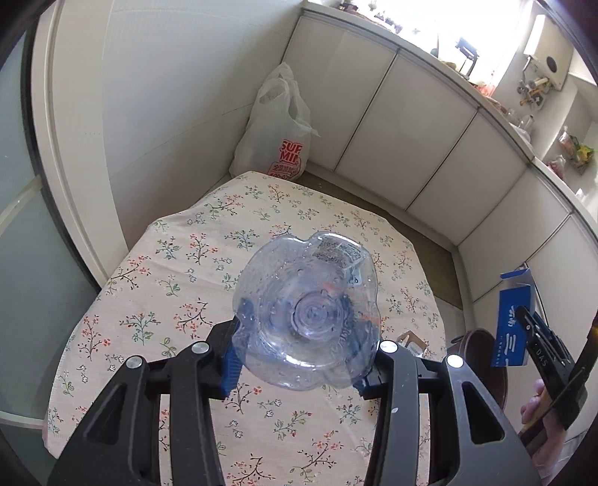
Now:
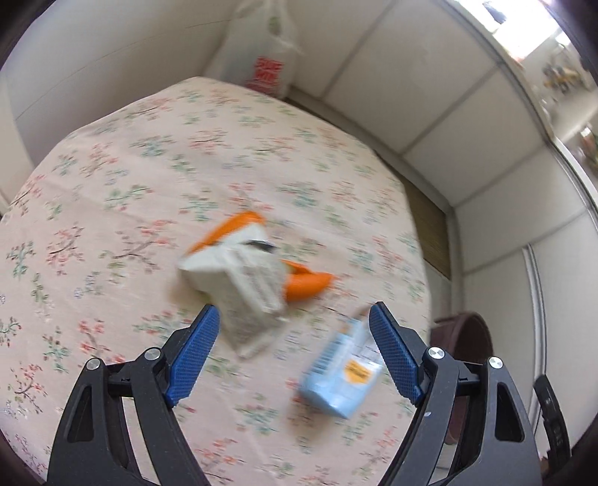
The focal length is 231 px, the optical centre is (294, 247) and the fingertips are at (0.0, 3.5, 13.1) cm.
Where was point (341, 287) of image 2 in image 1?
[385, 325]
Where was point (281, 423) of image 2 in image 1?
[363, 414]
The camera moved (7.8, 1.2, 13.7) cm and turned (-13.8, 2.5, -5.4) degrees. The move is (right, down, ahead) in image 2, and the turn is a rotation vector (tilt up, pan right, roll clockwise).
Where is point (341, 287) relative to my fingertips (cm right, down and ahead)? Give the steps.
In image 1: (385, 325)
Lens distortion: too large to triangulate
Depth ≈ 25.8 cm
Right of the camera ≈ 5.4 cm
Down from the camera ≈ 4.6 cm
From the fingertips = (right, down, depth) - fingertips = (5.4, 4.6, 25.8) - (0.0, 3.5, 13.1) = (5.4, 1.1, 12.7) cm
Between the fingers? no
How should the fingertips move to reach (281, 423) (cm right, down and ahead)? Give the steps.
In image 1: (363, 414)
Lens distortion: too large to triangulate
Depth ≈ 17.1 cm
Right of the camera ≈ -1.2 cm
Down from the camera ≈ 16.6 cm
From the fingertips = (right, down, depth) - fingertips = (-1.2, 16.6, 17.1) - (0.0, 3.5, 13.1) = (-1.2, 13.1, 4.0) cm
Between the fingers? no
